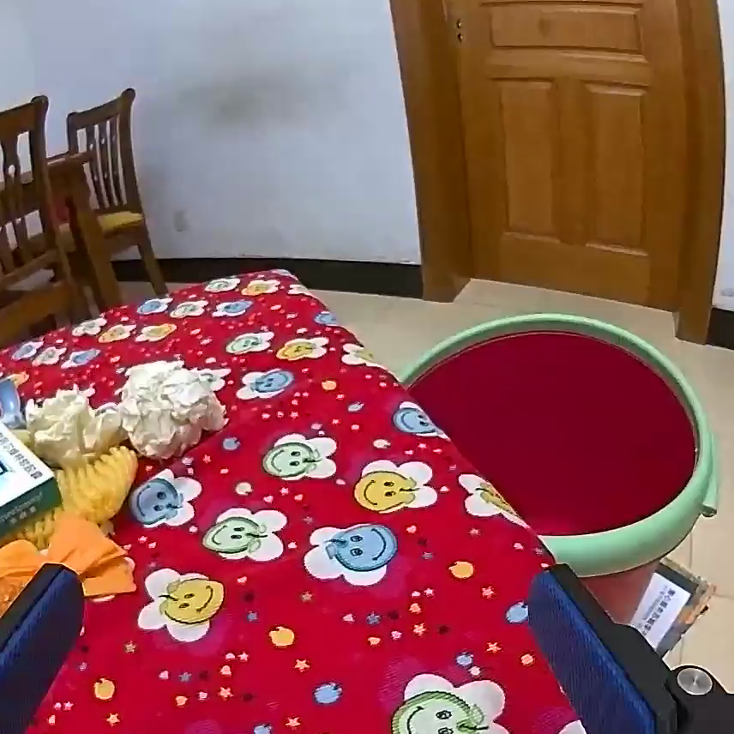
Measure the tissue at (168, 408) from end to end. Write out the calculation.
Physical span ≈ 5.3 cm
Edge pixels: (151, 363), (185, 450)
Span in the image = sqrt((185 - 151)^2 + (450 - 363)^2) = 93 px
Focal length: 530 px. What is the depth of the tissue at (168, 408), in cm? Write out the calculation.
Distance = focal length * physical span / span in the image = 530 * 5.3 / 93 = 30.2 cm
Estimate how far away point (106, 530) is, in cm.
24.4
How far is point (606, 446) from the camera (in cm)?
41.6
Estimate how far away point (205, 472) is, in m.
0.278
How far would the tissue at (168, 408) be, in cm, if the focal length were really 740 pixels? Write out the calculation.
Distance = focal length * physical span / span in the image = 740 * 5.3 / 93 = 42.2 cm
